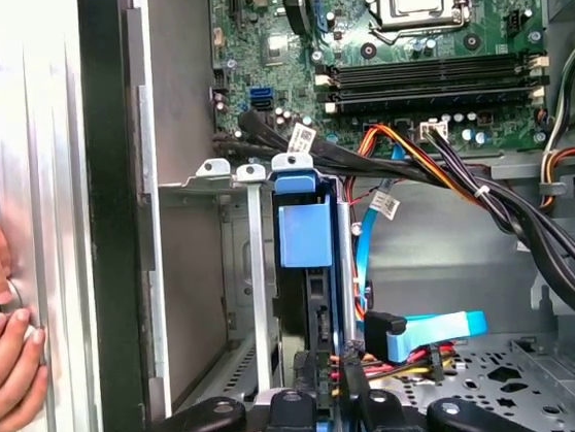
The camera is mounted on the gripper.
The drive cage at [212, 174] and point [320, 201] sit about 4.7 cm from each other.
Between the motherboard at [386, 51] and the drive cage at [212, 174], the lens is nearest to the drive cage.
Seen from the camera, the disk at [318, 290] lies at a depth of 17.6 cm.
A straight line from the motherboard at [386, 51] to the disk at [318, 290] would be 20.4 cm long.
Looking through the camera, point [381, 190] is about 26.4 cm away.
